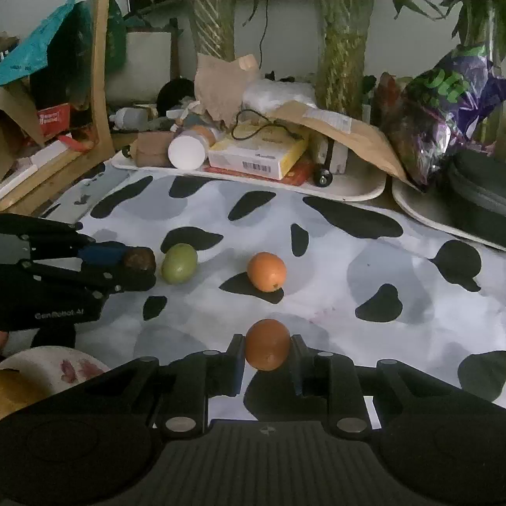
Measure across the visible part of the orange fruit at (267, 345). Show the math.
Real span ≈ 2.6 cm
Edge pixels: (267, 371), (269, 319)
Span in pixels = √((269 - 267)² + (371 - 319)²) = 52 px
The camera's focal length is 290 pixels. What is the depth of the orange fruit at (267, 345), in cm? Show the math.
Distance from the camera = focal length · real span / span in pixels = 290 · 2.6 / 52 = 14.5 cm
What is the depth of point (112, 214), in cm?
30.8
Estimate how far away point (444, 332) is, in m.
0.192
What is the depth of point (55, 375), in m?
0.163
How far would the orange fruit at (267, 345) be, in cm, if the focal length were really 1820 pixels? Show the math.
Distance from the camera = focal length · real span / span in pixels = 1820 · 2.6 / 52 = 91.0 cm
